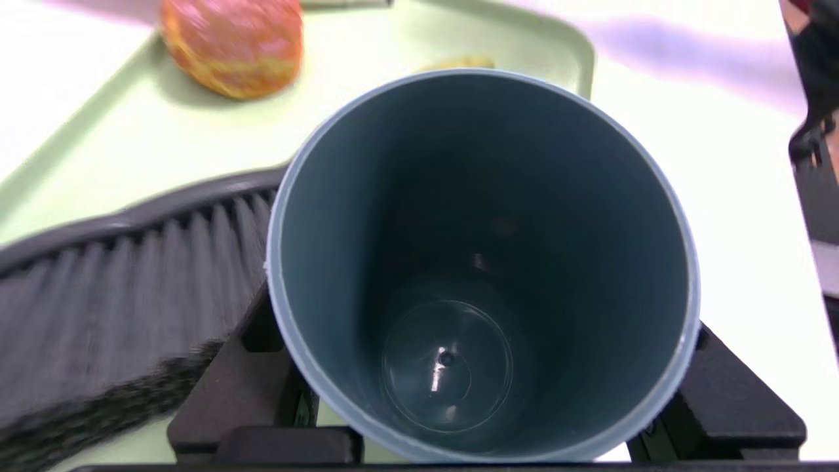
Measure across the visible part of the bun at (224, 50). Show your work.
True span ≈ 7.0 cm
Edges: (168, 50), (303, 50)
Apparent span = 303 - 168 = 135 px
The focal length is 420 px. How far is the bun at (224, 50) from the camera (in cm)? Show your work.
Depth = focal length * true span / apparent span = 420 * 7.0 / 135 = 21.8 cm
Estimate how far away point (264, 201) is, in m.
0.175
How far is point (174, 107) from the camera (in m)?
0.238
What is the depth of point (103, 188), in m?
0.208
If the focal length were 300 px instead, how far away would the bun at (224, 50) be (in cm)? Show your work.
Depth = focal length * true span / apparent span = 300 * 7.0 / 135 = 15.6 cm
